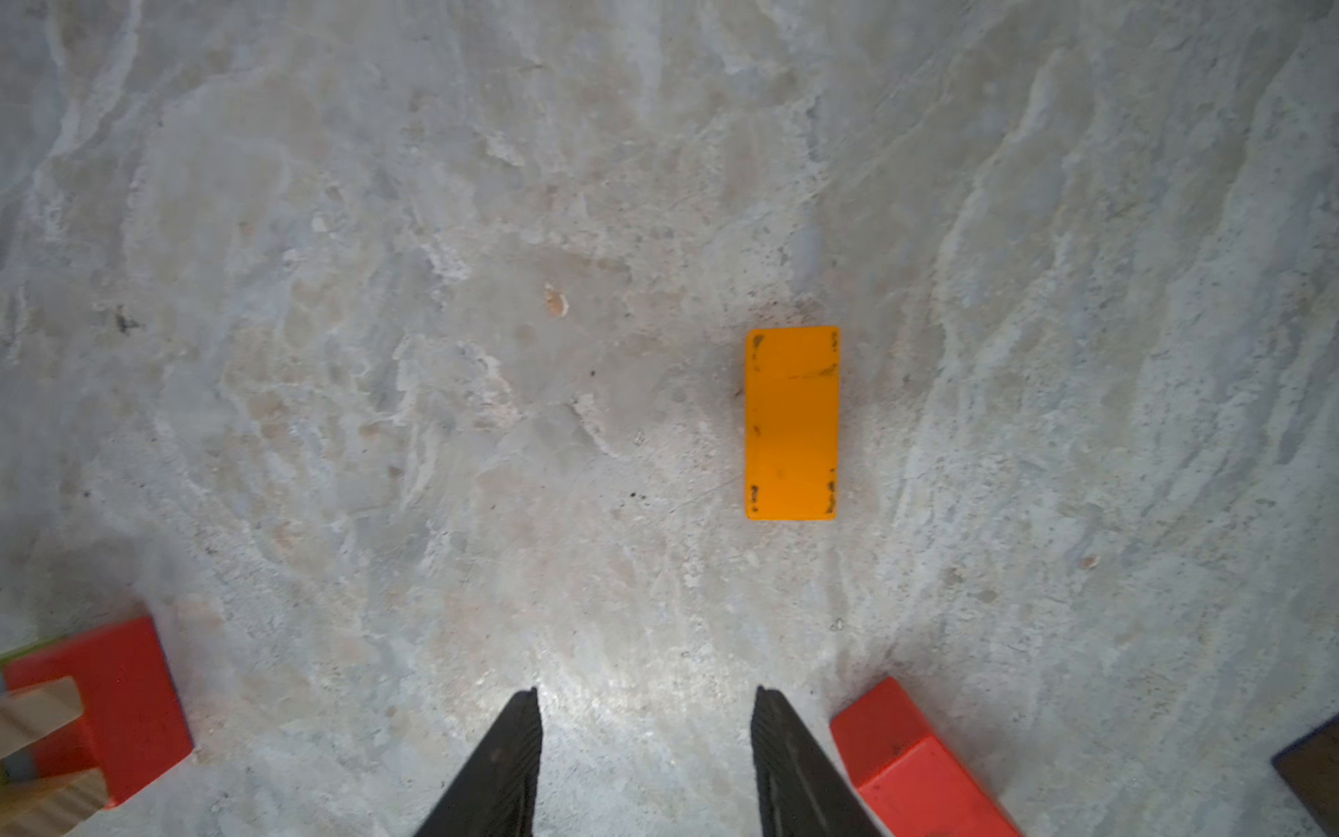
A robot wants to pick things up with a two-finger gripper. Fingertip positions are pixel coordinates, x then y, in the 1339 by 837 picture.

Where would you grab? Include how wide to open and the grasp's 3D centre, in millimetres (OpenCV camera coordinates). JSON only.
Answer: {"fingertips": [[710, 425], [860, 419]], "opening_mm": 51, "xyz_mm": [48, -9, 161]}

